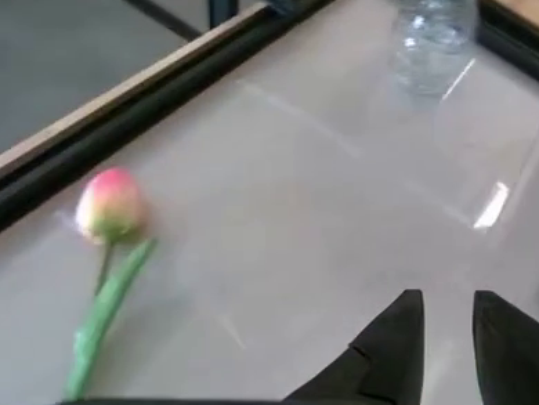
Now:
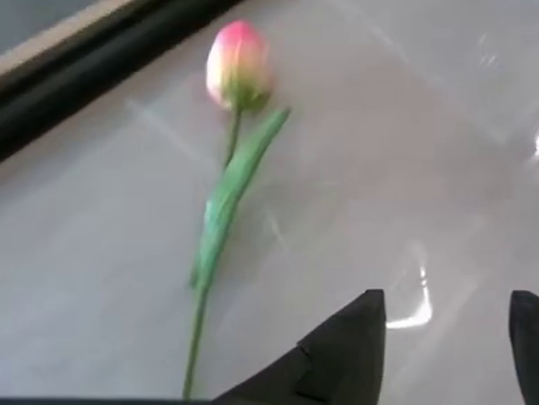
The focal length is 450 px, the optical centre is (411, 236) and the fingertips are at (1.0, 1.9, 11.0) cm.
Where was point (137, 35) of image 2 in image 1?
[6, 196]
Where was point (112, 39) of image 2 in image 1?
out of view
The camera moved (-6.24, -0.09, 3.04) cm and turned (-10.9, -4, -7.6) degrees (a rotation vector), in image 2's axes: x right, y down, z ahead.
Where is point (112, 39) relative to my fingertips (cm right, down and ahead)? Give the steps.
Same point in image 1: out of view, so can't triangulate
Depth by eye: about 22.5 cm
Right of the camera: about -15.2 cm
Down from the camera: about -10.0 cm
From the fingertips = (right, down, depth) - fingertips = (-15.2, -10.0, 22.5) - (1.0, 1.9, 11.0) = (-16.2, -11.9, 11.5) cm
If I closed now, would that point be between the fingertips? no
